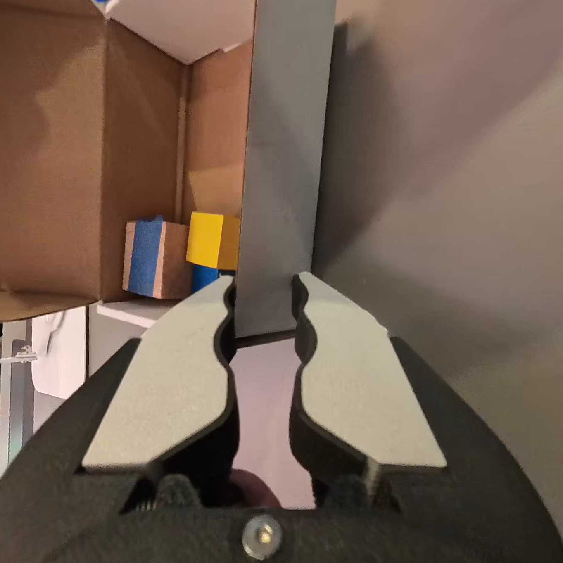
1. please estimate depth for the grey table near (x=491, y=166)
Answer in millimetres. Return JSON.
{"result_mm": 120}
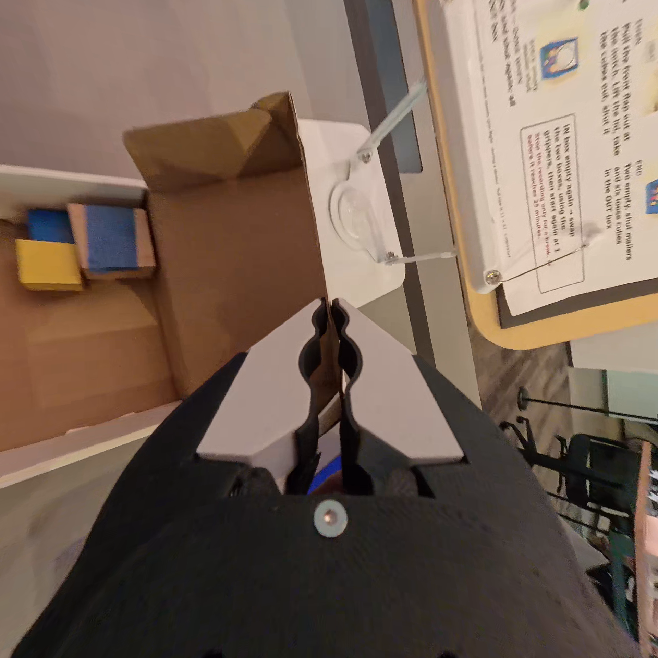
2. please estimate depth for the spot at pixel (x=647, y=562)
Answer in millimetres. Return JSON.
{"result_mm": 1471}
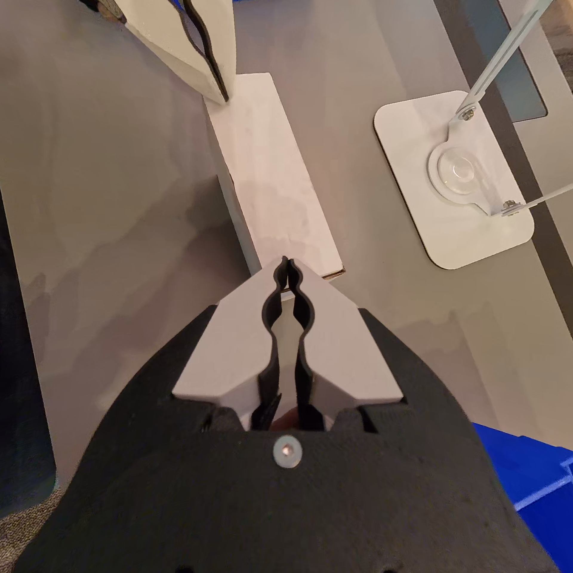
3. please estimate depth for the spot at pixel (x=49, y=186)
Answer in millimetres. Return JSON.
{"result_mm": 236}
